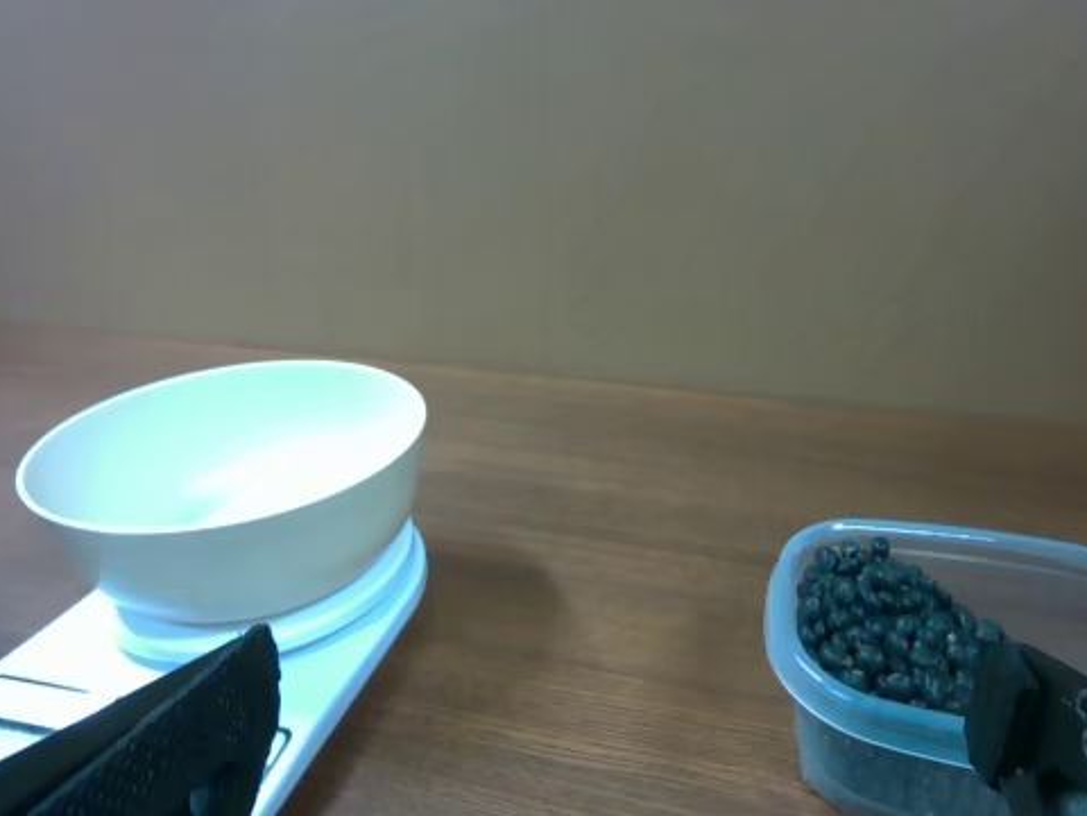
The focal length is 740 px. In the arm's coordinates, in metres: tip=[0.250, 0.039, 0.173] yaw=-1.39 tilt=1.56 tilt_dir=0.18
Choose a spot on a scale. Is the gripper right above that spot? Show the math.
Scale: pixel (107, 647)
Where the gripper would land: below the image
Offset right in the image ≈ -0.229 m
Offset up in the image ≈ 0.171 m
Image right, in the arm's axes = (cos(yaw), sin(yaw)) = (cos(-1.39), sin(-1.39)) = (0.180, -0.984)
Image up, in the arm's axes = (-sin(yaw), cos(yaw)) = (0.984, 0.180)
Move = offset right × image right + offset up × image up = -0.229 × (0.180, -0.984) + 0.171 × (0.984, 0.180) = (0.127, 0.256) m
New position = tip + move = (0.250, 0.039) + (0.127, 0.256) = (0.377, 0.295) m
Length of the move = √(0.127² + 0.256²) = 0.286 m
Lined up (within 0.02 m)? 0.286 ≥ 0.02, so no
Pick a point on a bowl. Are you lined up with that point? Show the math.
Bowl: pixel (223, 486)
Where the gripper would land: below the image
Offset right in the image ≈ -0.221 m
Offset up in the image ≈ 0.265 m
Image right, in the arm's axes = (cos(yaw), sin(yaw)) = (cos(-1.39), sin(-1.39)) = (0.180, -0.984)
Image up, in the arm's axes = (-sin(yaw), cos(yaw)) = (0.984, 0.180)
Move = offset right × image right + offset up × image up = -0.221 × (0.180, -0.984) + 0.265 × (0.984, 0.180) = (0.221, 0.265) m
New position = tip + move = (0.250, 0.039) + (0.221, 0.265) = (0.471, 0.304) m
Length of the move = √(0.221² + 0.265²) = 0.345 m
Lined up (within 0.02 m)? 0.345 ≥ 0.02, so no
